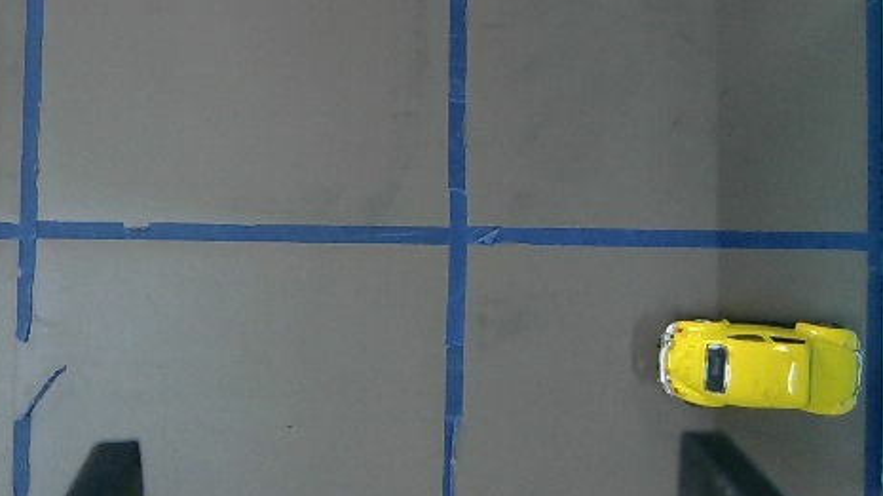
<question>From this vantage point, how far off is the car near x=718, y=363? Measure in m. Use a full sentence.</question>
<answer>In this image, the depth of the car near x=718, y=363 is roughly 0.468 metres.</answer>
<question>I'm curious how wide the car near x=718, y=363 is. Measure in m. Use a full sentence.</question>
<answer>To fit around the car near x=718, y=363, the fingers should spread 0.043 metres.</answer>
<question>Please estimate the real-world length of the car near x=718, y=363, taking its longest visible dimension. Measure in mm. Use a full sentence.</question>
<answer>The longest measurement of the car near x=718, y=363 is around 108 millimetres.</answer>
